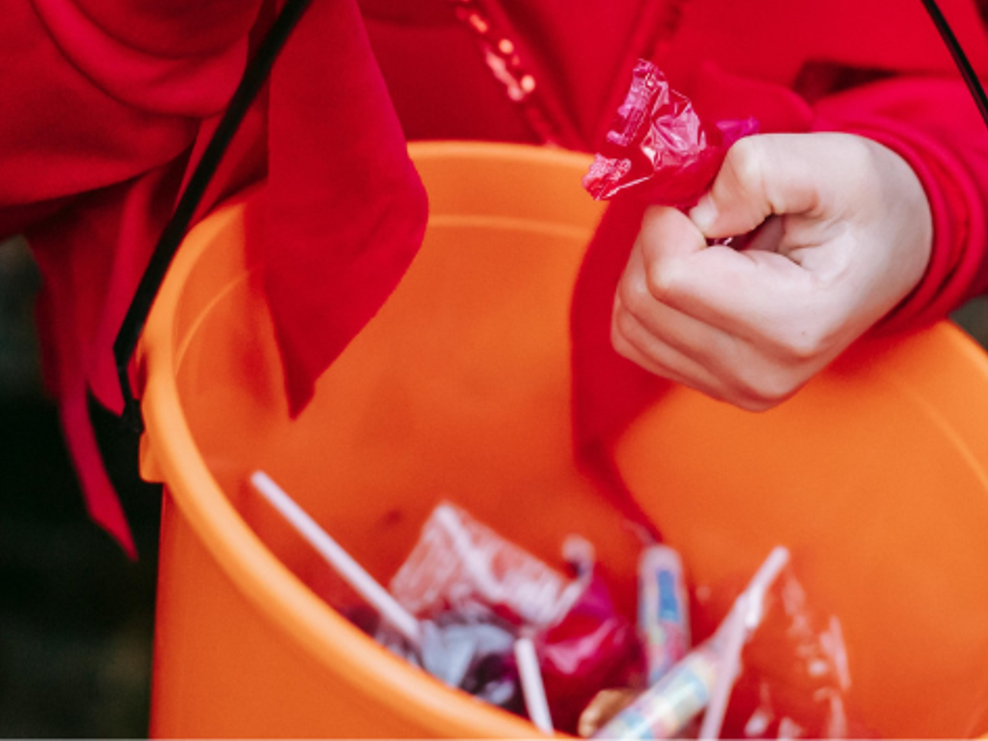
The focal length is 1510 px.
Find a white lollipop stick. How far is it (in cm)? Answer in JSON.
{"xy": [339, 560], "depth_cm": 33.4}
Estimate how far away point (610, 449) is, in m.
0.372
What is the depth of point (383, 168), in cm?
30.3
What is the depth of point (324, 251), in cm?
30.8
